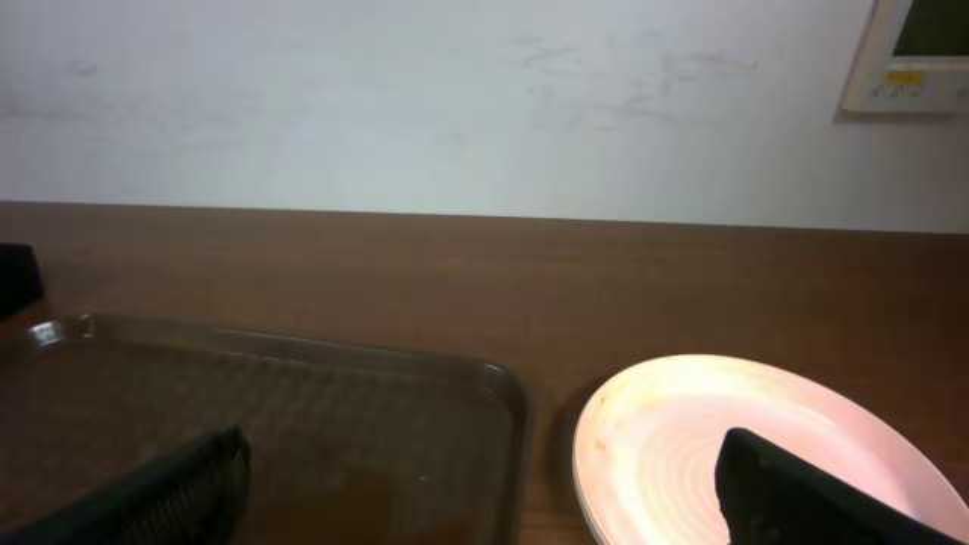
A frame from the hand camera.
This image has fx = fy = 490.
1. State whether the plate at x=660, y=414 appears left or right of the gripper. Tell me briefly.
I'm going with right.
2. How much distance separates the camera from the tray at x=388, y=430 (meters)? Tell me briefly.
Somewhere near 0.321 meters.
3. For alignment with the tray at x=388, y=430, would you move the gripper left or right? Tell me briefly.
Left.
4. Along the tool's pointing axis, how far past the tip is the plate at x=660, y=414 (meters)? Tell me briefly.
0.185 meters more.
